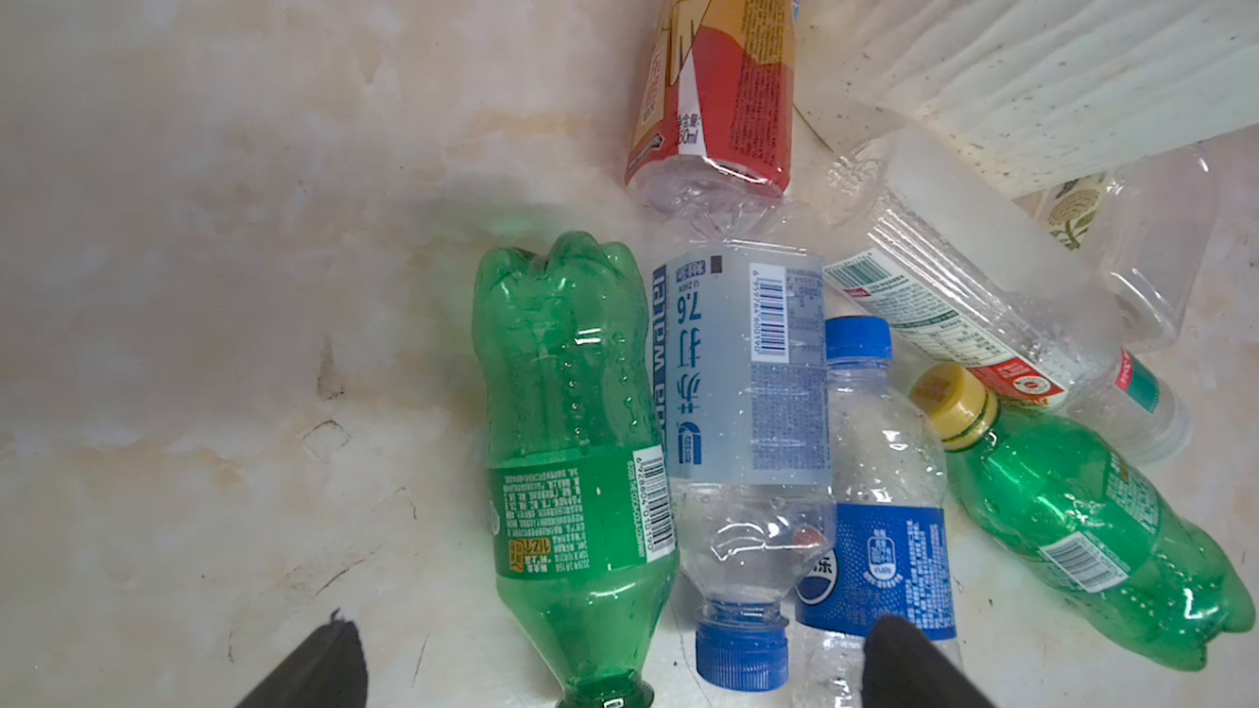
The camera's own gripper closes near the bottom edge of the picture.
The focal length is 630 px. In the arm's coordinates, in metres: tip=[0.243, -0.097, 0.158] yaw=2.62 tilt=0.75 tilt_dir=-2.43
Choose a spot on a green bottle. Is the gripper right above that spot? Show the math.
Green bottle: pixel (581, 512)
Going straight down, the gripper lands at: (504, 567)
Error right in the image ~ 0.019 m
Error up in the image ~ 0.015 m
Image right, in the arm's axes = (cos(yaw), sin(yaw)) = (cos(2.62), sin(2.62)) = (-0.867, 0.498)
Image up, in the arm's axes = (-sin(yaw), cos(yaw)) = (-0.498, -0.867)
Move = error right * image right + error up * image up = 0.019 * (-0.867, 0.498) + 0.015 * (-0.498, -0.867) = (-0.024, -0.004) m
Goal = tip + move = (0.243, -0.097) + (-0.024, -0.004) = (0.219, -0.101) m
Length of the move = sqrt((-0.024)**2 + (-0.004)**2) = 0.024 m
Lined up (within 0.02 m)? 0.024 >= 0.02, so no
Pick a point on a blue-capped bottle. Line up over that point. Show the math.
Blue-capped bottle: pixel (884, 572)
Going straight down, the gripper lands at: (504, 567)
Error right in the image ~ 0.129 m
Error up in the image ~ -0.007 m
Image right, in the arm's axes = (cos(yaw), sin(yaw)) = (cos(2.62), sin(2.62)) = (-0.867, 0.498)
Image up, in the arm's axes = (-sin(yaw), cos(yaw)) = (-0.498, -0.867)
Move = error right * image right + error up * image up = 0.129 * (-0.867, 0.498) + (-0.007) * (-0.498, -0.867) = (-0.108, 0.070) m
Goal = tip + move = (0.243, -0.097) + (-0.108, 0.070) = (0.135, -0.027) m
Length of the move = sqrt((-0.108)**2 + 0.070**2) = 0.129 m
Lined up already (within 0.02 m)? 0.129 >= 0.02, so no
